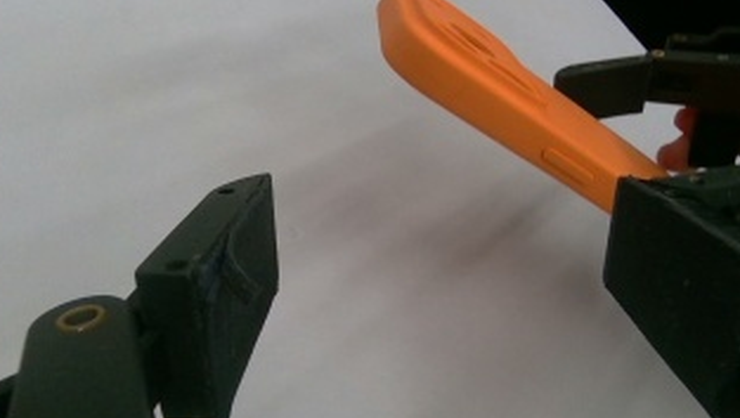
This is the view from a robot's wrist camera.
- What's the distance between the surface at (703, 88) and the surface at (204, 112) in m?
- 0.201 meters
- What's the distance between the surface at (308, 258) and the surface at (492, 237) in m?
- 0.101 meters
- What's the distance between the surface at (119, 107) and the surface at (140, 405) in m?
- 0.172 meters
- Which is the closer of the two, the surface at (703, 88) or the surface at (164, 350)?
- the surface at (164, 350)
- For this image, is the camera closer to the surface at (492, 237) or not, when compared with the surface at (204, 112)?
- no
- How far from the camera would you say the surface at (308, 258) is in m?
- 0.208 meters
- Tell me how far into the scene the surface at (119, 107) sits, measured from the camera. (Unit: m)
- 0.200 meters
